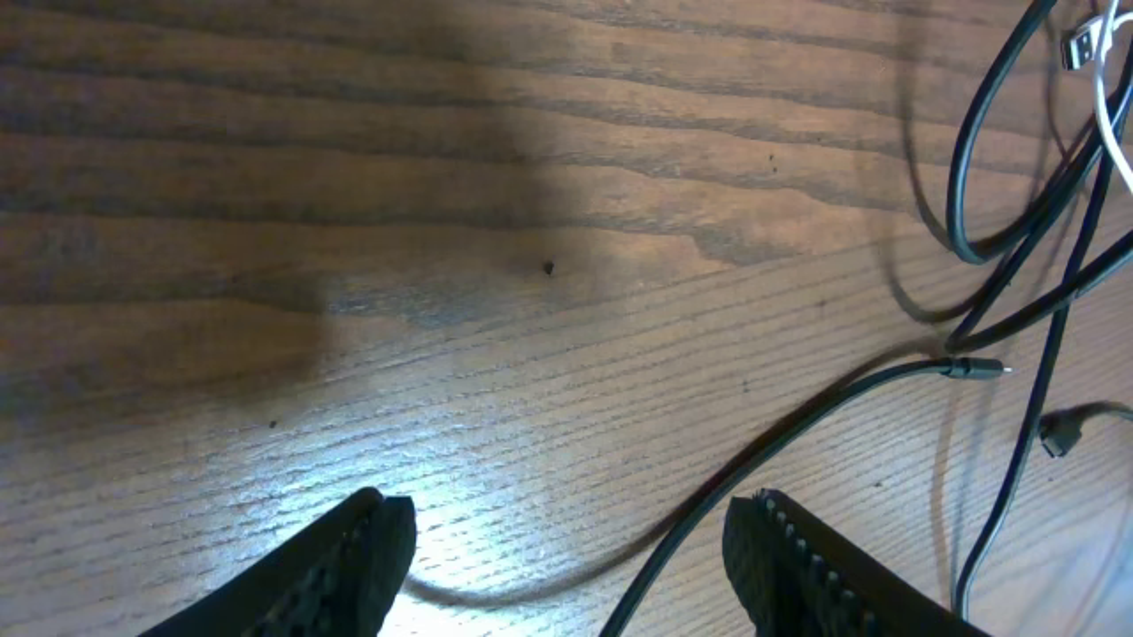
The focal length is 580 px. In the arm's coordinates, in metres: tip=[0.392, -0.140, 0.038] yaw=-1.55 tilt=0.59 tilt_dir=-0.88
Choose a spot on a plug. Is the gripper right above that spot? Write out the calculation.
Plug: pixel (1080, 43)
Going straight down, the gripper lands at: (475, 441)
Gap right in the picture ≈ 0.252 m
Gap up in the picture ≈ 0.132 m
Picture right, in the arm's axes = (cos(yaw), sin(yaw)) = (cos(-1.55), sin(-1.55)) = (0.021, -1.000)
Picture up, in the arm's axes = (-sin(yaw), cos(yaw)) = (1.000, 0.021)
Move = gap right · picture right + gap up · picture up = 0.252 · (0.021, -1.000) + 0.132 · (1.000, 0.021) = (0.137, -0.249) m
Target = tip + move = (0.392, -0.140) + (0.137, -0.249) = (0.529, -0.389) m
Distance to move = √(0.137² + (-0.249)²) = 0.284 m
Lined up (within 0.02 m)? 0.284 ≥ 0.02, so no
